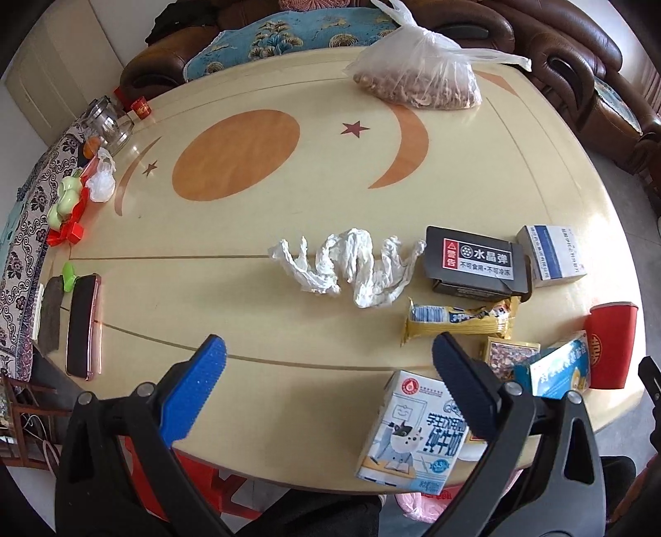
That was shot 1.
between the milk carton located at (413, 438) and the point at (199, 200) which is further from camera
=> The point at (199, 200).
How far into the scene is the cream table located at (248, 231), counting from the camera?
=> 25.9 centimetres.
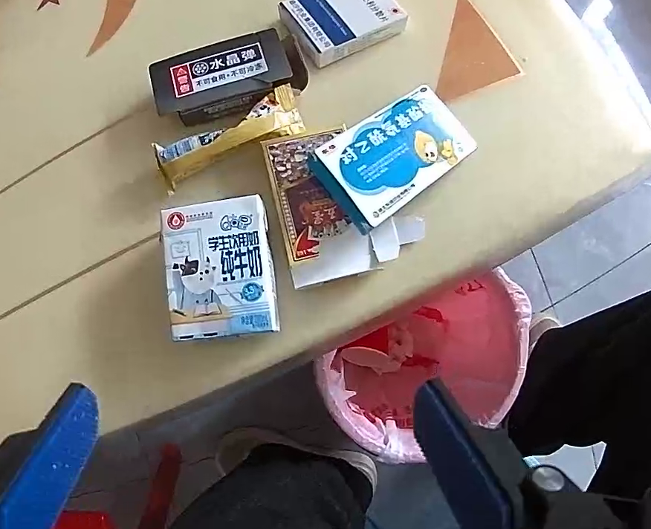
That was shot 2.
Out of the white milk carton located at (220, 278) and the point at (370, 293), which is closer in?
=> The white milk carton located at (220, 278).
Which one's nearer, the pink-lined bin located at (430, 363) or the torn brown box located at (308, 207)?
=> The torn brown box.
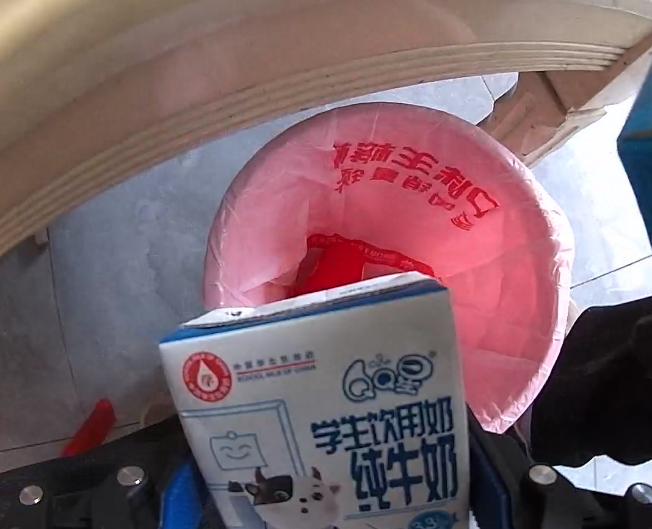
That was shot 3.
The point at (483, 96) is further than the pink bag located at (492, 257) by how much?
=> 24.5 centimetres.
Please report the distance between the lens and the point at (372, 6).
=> 10.1 centimetres.
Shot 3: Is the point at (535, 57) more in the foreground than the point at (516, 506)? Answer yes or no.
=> No.
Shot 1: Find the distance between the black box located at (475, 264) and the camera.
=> 18.7 centimetres.
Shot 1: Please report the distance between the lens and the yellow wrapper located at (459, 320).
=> 17.1 centimetres.
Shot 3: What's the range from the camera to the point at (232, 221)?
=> 24.1 centimetres.
